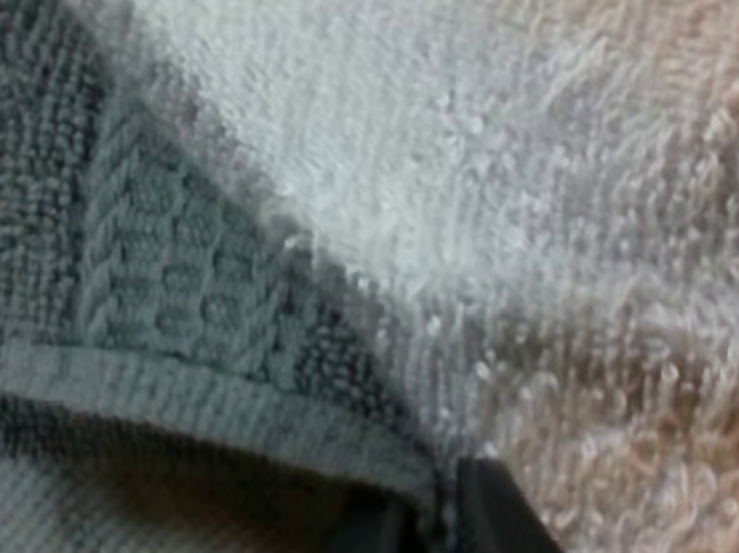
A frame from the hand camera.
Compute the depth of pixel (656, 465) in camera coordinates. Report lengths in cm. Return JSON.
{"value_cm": 11.3}
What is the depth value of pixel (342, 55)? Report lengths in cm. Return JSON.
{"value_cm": 11.5}
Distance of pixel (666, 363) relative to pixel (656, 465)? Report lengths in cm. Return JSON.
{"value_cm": 1.4}
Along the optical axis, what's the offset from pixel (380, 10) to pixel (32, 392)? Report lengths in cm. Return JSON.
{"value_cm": 2.8}
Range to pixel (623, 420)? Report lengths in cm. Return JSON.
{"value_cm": 11.2}
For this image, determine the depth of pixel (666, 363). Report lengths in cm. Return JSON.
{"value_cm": 10.8}
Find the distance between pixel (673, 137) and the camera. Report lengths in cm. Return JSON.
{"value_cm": 10.4}
